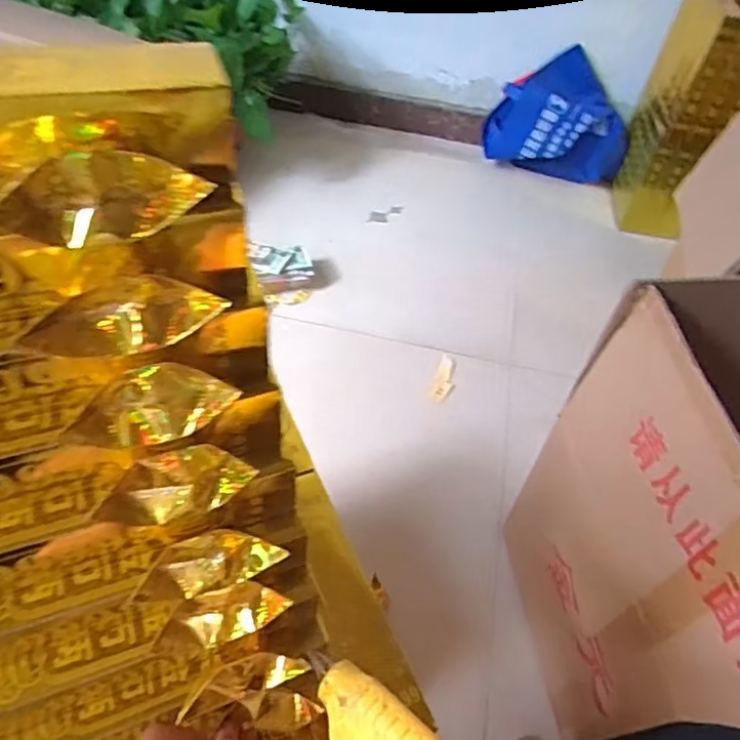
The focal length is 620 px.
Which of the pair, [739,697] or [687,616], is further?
[687,616]

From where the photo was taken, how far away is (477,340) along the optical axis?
1181 mm

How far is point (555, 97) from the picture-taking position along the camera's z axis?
1.46 metres

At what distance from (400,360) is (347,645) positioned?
0.71 metres

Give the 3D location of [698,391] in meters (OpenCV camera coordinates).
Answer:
(0.262, 0.017, 0.491)

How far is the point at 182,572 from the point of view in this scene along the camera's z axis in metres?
0.33

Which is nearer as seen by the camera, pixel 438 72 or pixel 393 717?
pixel 393 717

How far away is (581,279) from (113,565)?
1.39 metres

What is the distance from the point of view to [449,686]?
2.551ft

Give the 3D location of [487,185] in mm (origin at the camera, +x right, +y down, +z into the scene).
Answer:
(311, -490, 1632)

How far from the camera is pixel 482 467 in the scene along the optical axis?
1.01 metres

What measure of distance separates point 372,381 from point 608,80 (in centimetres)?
110.7

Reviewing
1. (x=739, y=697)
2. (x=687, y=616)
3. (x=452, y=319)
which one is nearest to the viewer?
(x=739, y=697)

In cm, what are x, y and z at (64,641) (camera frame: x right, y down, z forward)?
(-16.9, 15.0, 34.1)

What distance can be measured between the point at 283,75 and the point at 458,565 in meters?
1.30

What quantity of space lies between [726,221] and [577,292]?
52.6 cm

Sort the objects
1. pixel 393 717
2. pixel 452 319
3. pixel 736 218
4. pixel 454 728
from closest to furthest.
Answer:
pixel 393 717 < pixel 454 728 < pixel 736 218 < pixel 452 319

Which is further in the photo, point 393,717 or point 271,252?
point 271,252

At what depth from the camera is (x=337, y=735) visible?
0.33 metres

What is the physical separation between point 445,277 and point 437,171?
48.2cm

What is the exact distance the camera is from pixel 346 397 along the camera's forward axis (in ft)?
3.74

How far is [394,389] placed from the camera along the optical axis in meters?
1.13

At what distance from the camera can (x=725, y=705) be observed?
460mm
